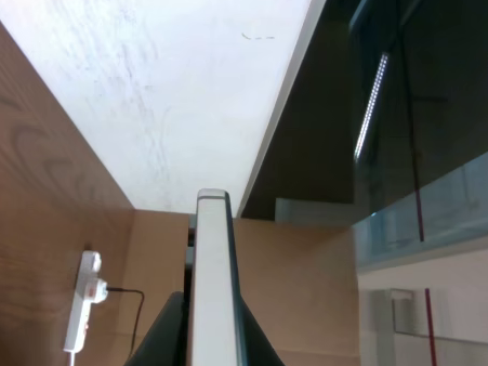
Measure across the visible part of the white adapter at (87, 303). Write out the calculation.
Physical size ≈ 20.2 cm
Edge pixels: (78, 350), (98, 253)
Size in pixels = √((98 - 78)² + (350 - 253)²) = 99 px
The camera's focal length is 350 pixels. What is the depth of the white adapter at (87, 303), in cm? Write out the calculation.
Distance from the camera = focal length × physical size / size in pixels = 350 × 20.2 / 99 = 71.4 cm
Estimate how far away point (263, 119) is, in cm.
58.3
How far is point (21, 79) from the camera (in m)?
0.470
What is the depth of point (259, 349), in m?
0.064
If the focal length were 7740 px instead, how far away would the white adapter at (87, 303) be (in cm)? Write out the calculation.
Distance from the camera = focal length × physical size / size in pixels = 7740 × 20.2 / 99 = 1579.3 cm
